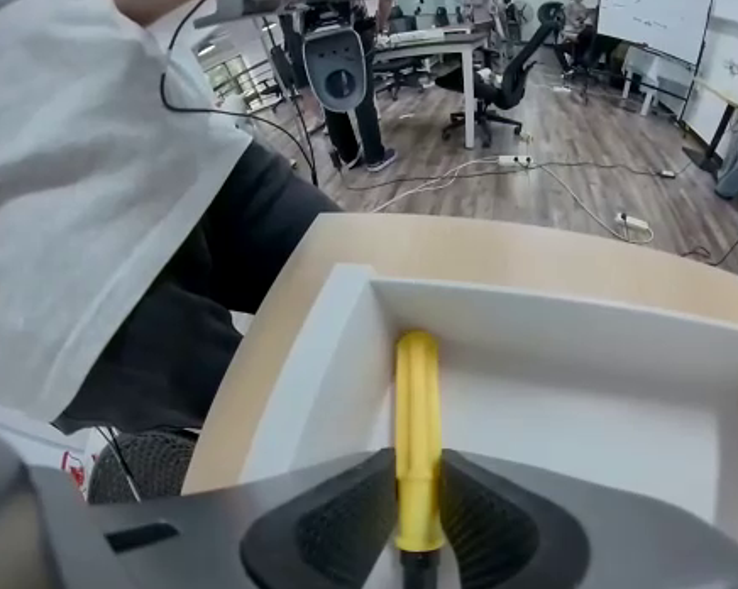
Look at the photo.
**nearer the camera? the screwdriver at (417, 442) or pixel (501, 236)
Reply in plain English.**
That's the screwdriver at (417, 442).

**Is pixel (593, 197) in front of pixel (435, 156), as seen from the camera?**
Yes

**what is distance between pixel (593, 197) and the screwdriver at (417, 442)
In m, please. Reply in plain English.**
I'd say 1.772 m.

**depth of pixel (310, 415)
In m, please. Reply in plain English.**
0.086 m.

